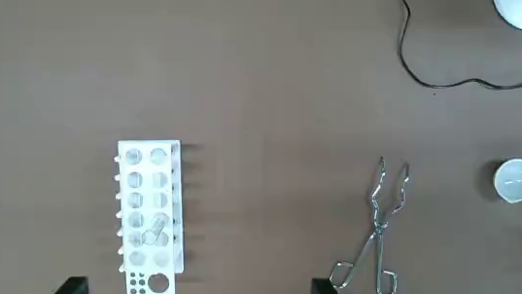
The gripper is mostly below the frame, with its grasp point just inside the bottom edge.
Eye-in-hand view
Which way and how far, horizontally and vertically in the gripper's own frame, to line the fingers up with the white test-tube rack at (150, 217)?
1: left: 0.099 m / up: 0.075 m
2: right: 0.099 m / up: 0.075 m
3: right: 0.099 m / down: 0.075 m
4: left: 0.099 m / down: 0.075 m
4
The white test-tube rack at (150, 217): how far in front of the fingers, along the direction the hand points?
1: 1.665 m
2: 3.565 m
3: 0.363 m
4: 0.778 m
3
